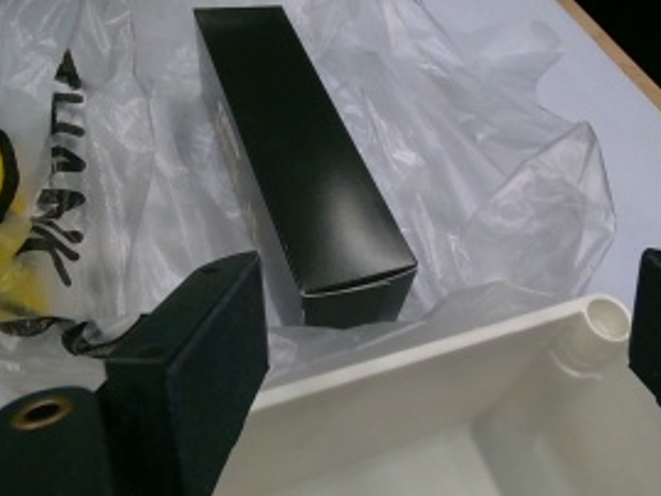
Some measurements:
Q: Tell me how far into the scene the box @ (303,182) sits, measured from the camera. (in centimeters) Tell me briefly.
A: Looks like 22.6cm.
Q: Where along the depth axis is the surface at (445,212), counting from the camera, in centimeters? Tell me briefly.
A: The camera is 28.4cm from the surface at (445,212).
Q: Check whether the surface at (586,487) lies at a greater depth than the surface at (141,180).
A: no
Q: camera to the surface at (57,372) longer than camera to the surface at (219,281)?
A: yes
